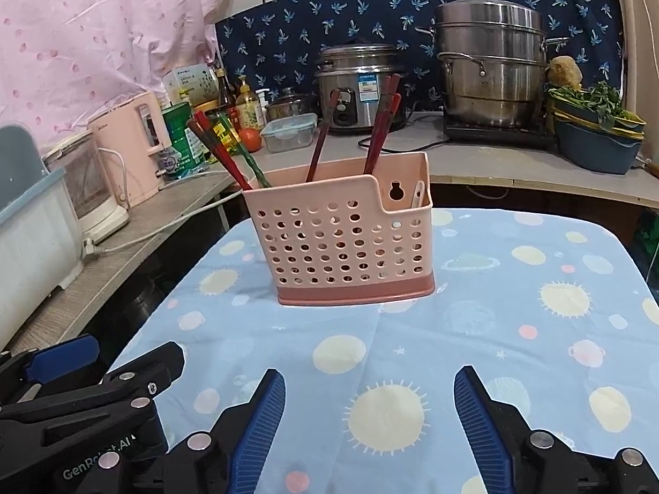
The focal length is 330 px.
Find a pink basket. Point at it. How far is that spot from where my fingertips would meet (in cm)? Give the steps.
Where the fingertips would meet: at (372, 384), depth ~ 12.9 cm
Pink basket: at (345, 238), depth ~ 32.5 cm
Forward = object depth - fingertip depth = 32.5 - 12.9 = 19.6 cm
Right of the fingertips ~ -2.5 cm
Down from the fingertips ~ -9.0 cm
Straight-line distance = sqrt(forward**2 + right**2 + down**2) = sqrt(19.6**2 + (-2.5)**2 + (-9.0)**2) = 21.7 cm
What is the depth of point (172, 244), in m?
0.634
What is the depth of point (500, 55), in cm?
54.6
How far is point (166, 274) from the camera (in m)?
0.632
